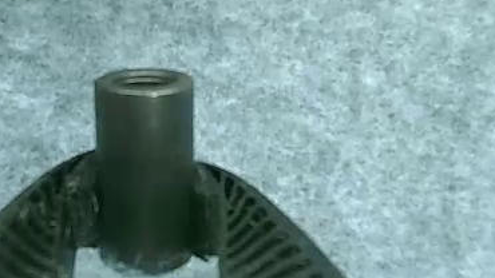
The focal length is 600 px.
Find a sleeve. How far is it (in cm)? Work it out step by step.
Position in the image: (145, 136)
Edges: (97, 171), (194, 169)
Size in the image = √((194 − 97)² + (171 − 169)²) = 97 px
Real size ≈ 1.9 cm
Distance from the camera = focal length × real size / size in the image = 600 × 1.9 / 97 = 11.8 cm
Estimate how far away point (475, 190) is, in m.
0.156
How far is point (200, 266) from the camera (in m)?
0.155
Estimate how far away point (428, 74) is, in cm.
16.1
